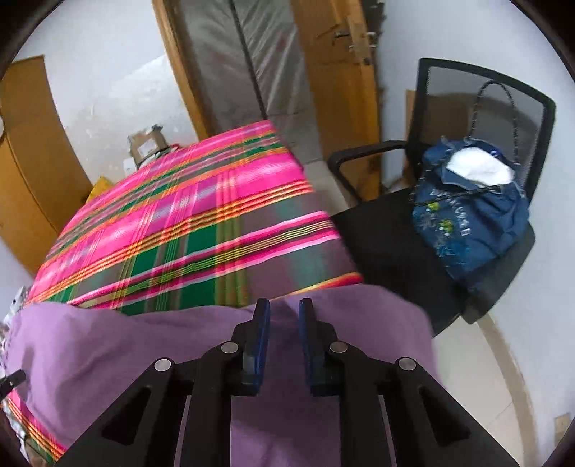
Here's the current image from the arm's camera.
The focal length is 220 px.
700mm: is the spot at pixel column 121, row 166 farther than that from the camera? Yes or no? yes
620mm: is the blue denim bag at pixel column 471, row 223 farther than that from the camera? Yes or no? no
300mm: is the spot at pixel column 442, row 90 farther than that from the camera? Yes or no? yes
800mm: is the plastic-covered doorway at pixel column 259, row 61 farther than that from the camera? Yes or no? yes
